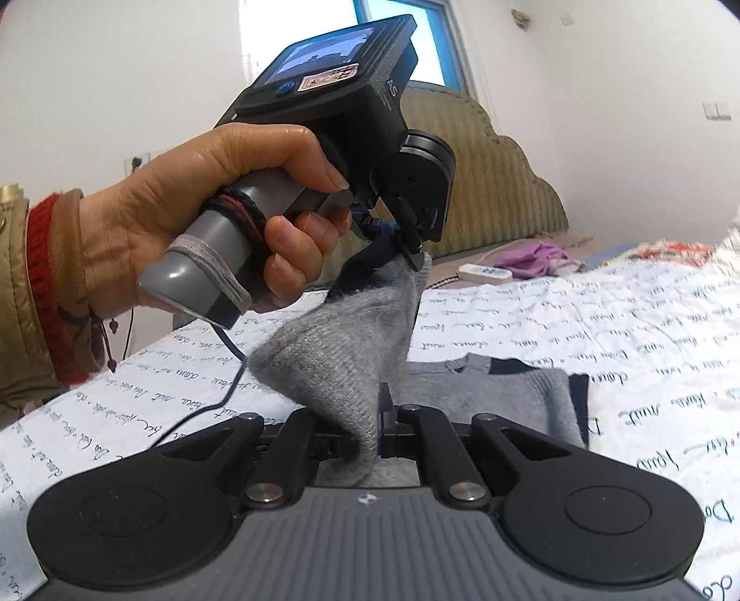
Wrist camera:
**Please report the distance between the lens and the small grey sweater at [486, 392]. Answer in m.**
0.310

